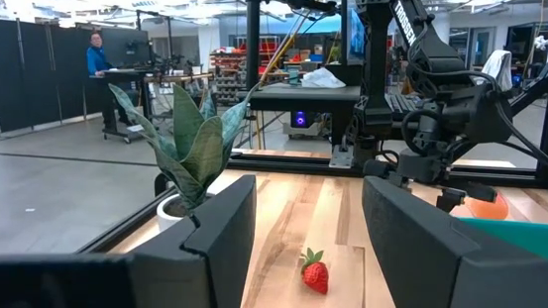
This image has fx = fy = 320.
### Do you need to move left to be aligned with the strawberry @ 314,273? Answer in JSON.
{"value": false}

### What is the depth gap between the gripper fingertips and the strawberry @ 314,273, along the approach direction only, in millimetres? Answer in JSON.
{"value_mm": 183}

